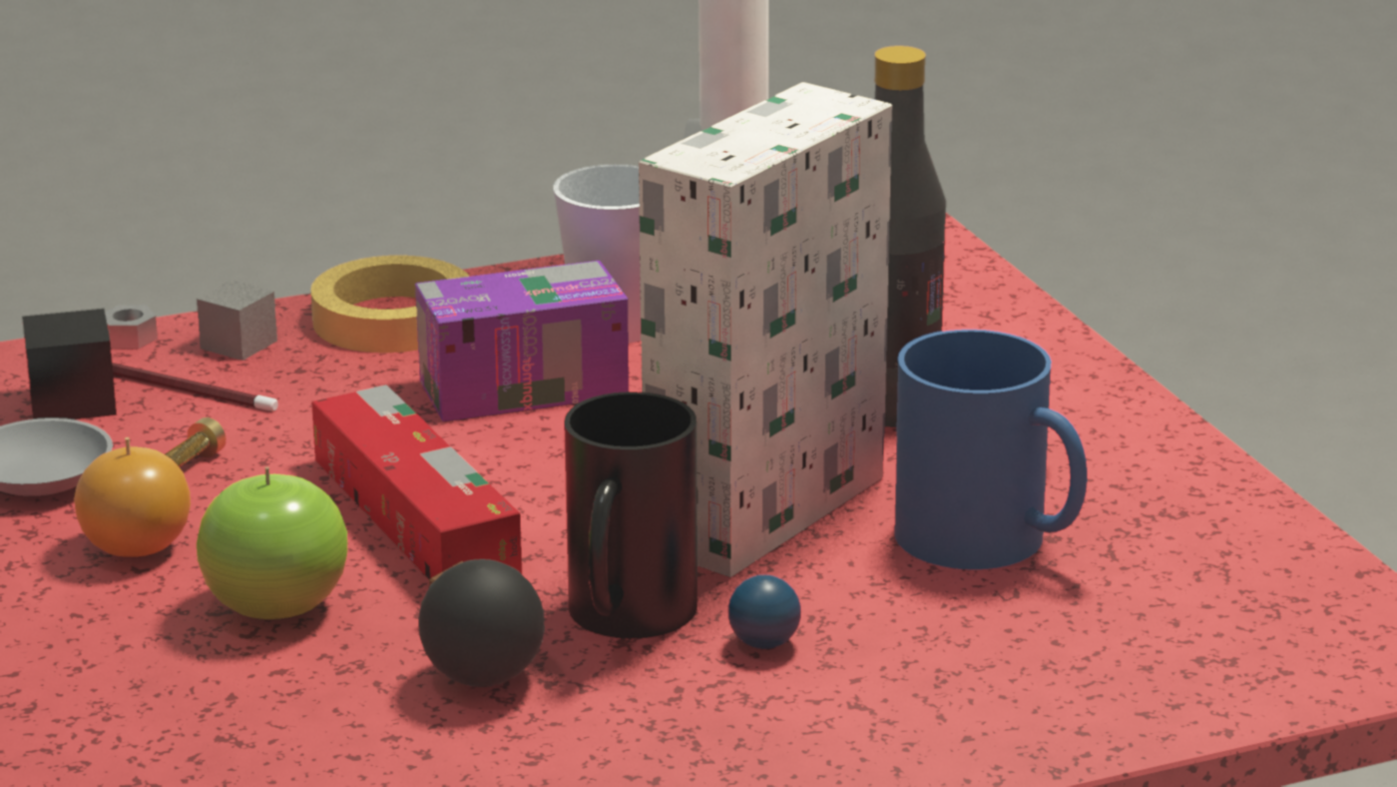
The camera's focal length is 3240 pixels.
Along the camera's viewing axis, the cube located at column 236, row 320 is 2.08m out.
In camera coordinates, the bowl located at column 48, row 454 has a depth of 1.95m.
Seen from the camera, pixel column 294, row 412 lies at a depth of 2.02m.
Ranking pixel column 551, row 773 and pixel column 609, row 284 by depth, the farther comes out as pixel column 609, row 284.
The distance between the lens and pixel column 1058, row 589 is 1.81m.
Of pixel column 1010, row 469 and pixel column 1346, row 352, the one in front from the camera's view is pixel column 1010, row 469.
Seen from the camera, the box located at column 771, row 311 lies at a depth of 1.78m.
